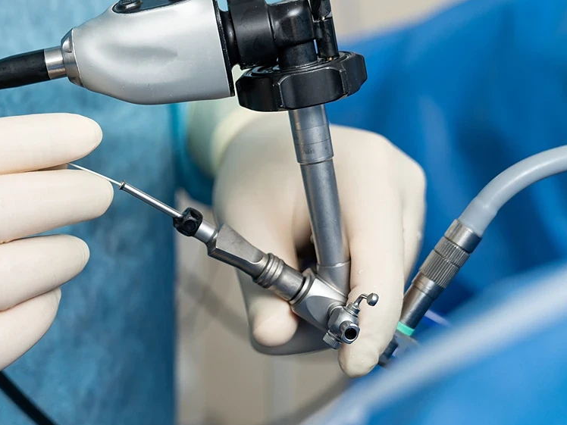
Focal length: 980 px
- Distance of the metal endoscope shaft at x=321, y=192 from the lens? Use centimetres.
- 30.7 centimetres
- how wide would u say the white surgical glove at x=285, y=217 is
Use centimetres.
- 10.3 centimetres
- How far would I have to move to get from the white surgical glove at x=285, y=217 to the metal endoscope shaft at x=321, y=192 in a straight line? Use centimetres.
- 5.3 centimetres
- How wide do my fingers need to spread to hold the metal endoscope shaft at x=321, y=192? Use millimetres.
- 10 millimetres
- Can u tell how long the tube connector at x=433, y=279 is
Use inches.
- 2.1 inches
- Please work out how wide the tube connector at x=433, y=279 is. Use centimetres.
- 1.1 centimetres
